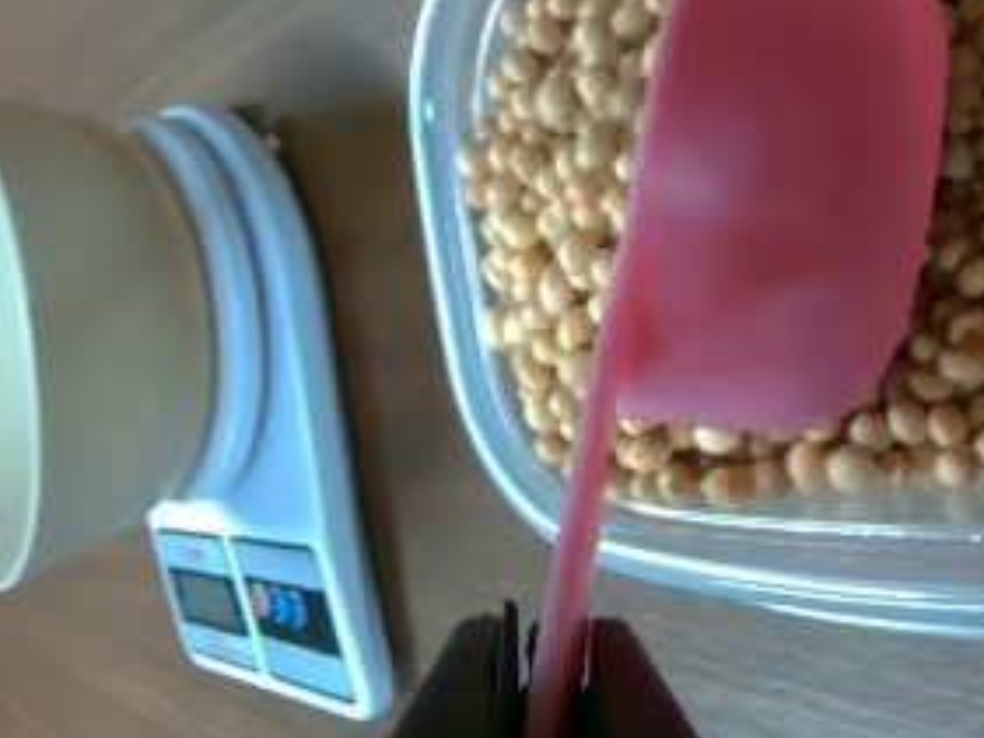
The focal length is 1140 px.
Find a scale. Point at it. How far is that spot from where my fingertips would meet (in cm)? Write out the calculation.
Where the fingertips would meet: at (545, 673), depth ≈ 9.5 cm
Scale: at (260, 550), depth ≈ 39.9 cm
Ahead = object depth - fingertip depth = 39.9 - 9.5 = 30.4 cm
Right of the fingertips ≈ -10.1 cm
Down from the fingertips ≈ 6.9 cm
Total distance = sqrt(ahead^2 + right^2 + down^2) = sqrt(30.4^2 + (-10.1)^2 + 6.9^2) = 32.8 cm
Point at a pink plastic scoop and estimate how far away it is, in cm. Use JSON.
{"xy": [789, 138], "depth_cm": 13.0}
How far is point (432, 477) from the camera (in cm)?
35.1
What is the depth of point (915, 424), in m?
0.163
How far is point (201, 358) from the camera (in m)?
0.358
